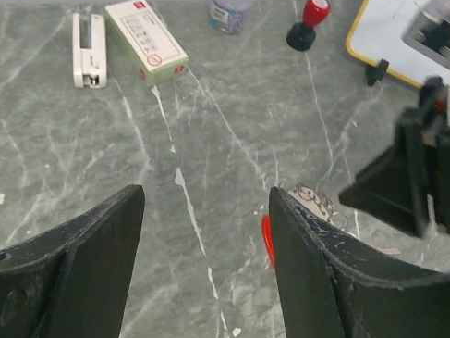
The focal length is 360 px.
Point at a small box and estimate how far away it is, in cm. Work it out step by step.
Position in the image: (153, 51)
Edge pixels: (121, 3), (172, 78)
Span in pixels = sqrt((172 - 121)^2 + (78 - 3)^2) = 91 px
Actual span: about 11.5 cm
Depth = focal length * actual span / span in pixels = 360 * 11.5 / 91 = 45.5 cm
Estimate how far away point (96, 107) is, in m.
0.419
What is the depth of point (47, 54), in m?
0.441
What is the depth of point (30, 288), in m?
0.062
